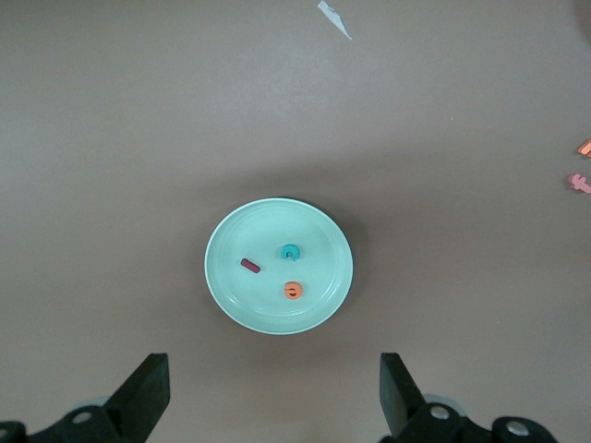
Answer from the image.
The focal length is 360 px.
left or right from the jaws to the green plate near (319,291): Right.
approach-axis distance from fingertips to the green plate near (319,291): 33.6 cm.
